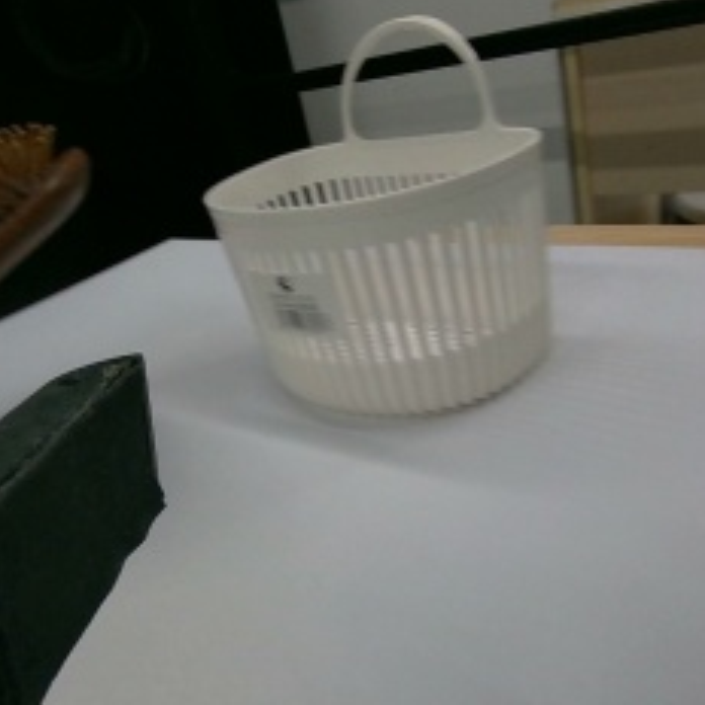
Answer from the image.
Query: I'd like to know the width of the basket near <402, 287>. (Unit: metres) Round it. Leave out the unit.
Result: 0.14
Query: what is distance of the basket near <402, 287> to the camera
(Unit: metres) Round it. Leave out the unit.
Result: 0.26
